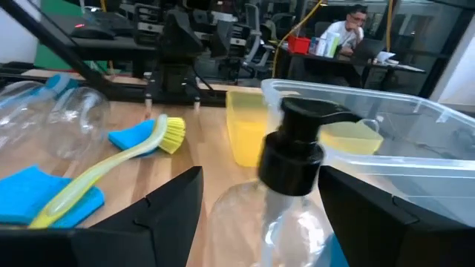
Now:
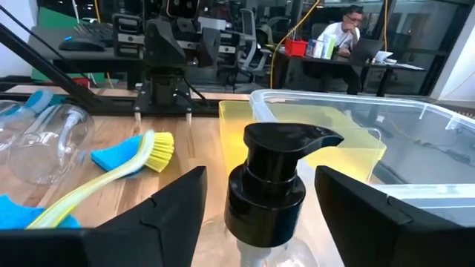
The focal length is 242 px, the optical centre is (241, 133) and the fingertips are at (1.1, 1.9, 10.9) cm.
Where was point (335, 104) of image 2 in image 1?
[339, 97]
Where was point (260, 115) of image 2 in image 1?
[270, 101]
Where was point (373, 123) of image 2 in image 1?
[372, 118]
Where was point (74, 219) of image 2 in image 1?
[98, 190]
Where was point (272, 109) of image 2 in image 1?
[280, 97]
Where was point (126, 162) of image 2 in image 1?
[141, 143]
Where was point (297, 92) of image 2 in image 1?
[305, 83]
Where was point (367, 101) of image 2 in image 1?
[369, 94]
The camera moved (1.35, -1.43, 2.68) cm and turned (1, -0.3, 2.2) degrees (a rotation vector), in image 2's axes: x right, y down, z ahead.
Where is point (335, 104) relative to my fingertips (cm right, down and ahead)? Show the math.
Same point in image 1: (339, 97)
Lens distortion: small
Without the rotation = (339, 97) rotated by (-1, 0.3, -2.2) degrees = (339, 97)
Shift in y = 97 - 104 = -7 px, too small to triangulate
Depth ≈ 29.3 cm
Right of the camera = (x - centre x) · depth / focal length = (335 - 241) · 29.3 / 242 = 11.4 cm
Down from the camera = (y - centre y) · depth / focal length = (104 - 133) · 29.3 / 242 = -3.5 cm
Offset = (right, down, depth) - fingertips = (11.4, -3.5, 29.3) - (1.1, 1.9, 10.9) = (10.3, -5.4, 18.4) cm
If I closed now, would that point be between the fingertips? no
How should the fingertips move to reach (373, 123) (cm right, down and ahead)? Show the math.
Same point in image 1: (372, 118)
Lens distortion: small
Without the rotation = (372, 118) rotated by (-1, 0.3, -2.2) degrees = (373, 117)
Shift in y = 117 - 123 = -6 px, too small to triangulate
Depth ≈ 31.0 cm
Right of the camera = (x - centre x) · depth / focal length = (373 - 241) · 31.0 / 242 = 16.9 cm
Down from the camera = (y - centre y) · depth / focal length = (123 - 133) · 31.0 / 242 = -1.3 cm
Offset = (right, down, depth) - fingertips = (16.9, -1.3, 31.0) - (1.1, 1.9, 10.9) = (15.8, -3.2, 20.1) cm
If I closed now, would that point be between the fingertips? no
